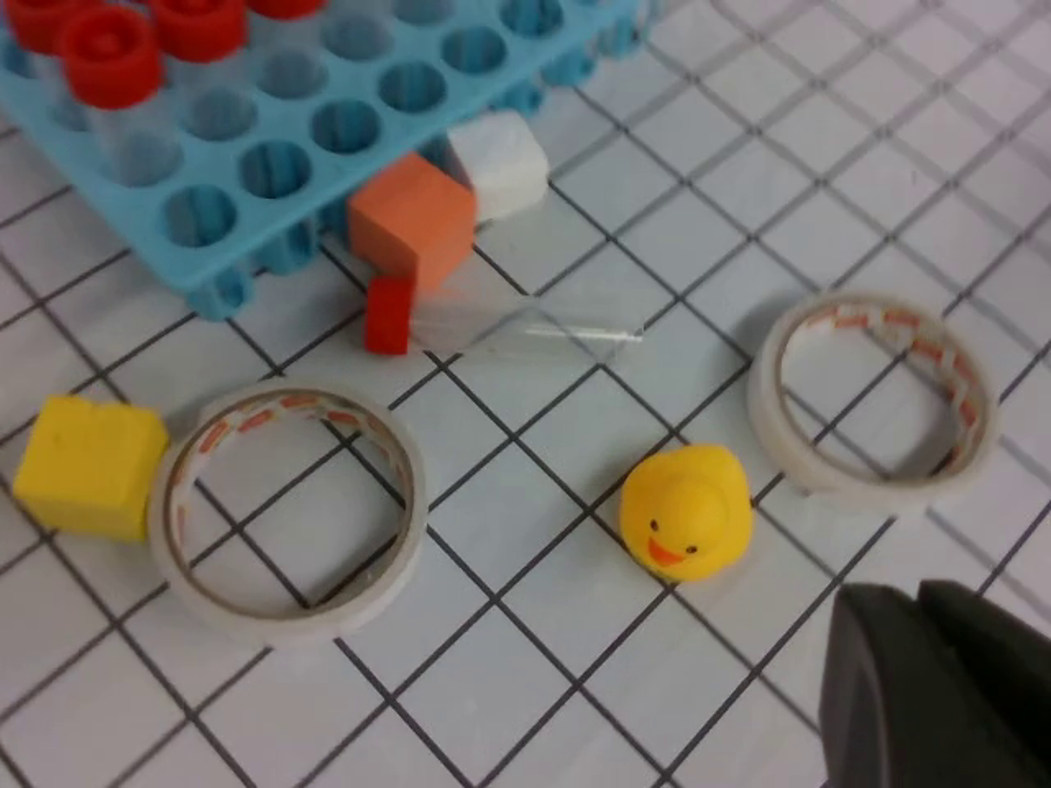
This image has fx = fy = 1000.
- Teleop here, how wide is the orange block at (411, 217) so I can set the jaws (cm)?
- 5.3 cm.
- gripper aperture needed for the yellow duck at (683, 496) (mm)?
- 46 mm.
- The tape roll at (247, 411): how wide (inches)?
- 3.6 in.
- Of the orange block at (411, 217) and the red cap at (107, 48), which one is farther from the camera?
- The orange block.
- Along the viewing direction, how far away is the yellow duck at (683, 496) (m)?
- 0.336 m.
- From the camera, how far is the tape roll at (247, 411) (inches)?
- 14.2 in.
